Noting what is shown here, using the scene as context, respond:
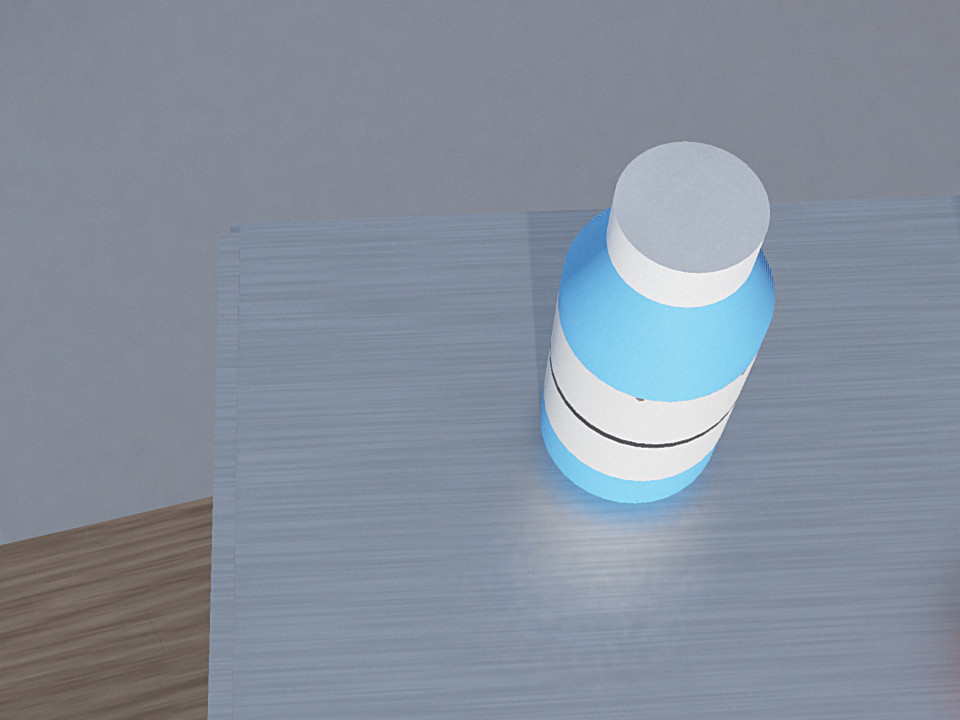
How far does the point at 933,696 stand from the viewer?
1.071 ft

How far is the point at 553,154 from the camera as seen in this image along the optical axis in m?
1.728

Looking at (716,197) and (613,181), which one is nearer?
(716,197)

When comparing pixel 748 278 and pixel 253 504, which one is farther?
pixel 253 504

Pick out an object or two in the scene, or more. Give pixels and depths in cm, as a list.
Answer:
- bottle (658, 323): 27.7 cm

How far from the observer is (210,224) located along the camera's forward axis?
1669mm

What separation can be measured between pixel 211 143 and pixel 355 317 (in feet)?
4.625

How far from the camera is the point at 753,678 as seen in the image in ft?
1.074

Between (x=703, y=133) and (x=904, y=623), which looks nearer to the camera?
(x=904, y=623)

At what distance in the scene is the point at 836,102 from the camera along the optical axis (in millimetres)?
1777

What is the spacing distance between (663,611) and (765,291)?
0.291 ft

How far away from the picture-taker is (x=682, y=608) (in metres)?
0.334

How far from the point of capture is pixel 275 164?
5.611ft

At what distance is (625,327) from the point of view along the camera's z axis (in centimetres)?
28.1

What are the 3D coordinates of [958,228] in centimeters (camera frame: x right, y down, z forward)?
(13.2, -3.6, 38.6)

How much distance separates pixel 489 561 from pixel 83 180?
4.794 feet

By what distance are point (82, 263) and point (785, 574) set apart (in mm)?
1418

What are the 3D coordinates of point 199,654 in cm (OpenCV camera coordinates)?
(-13.9, 14.6, 69.6)
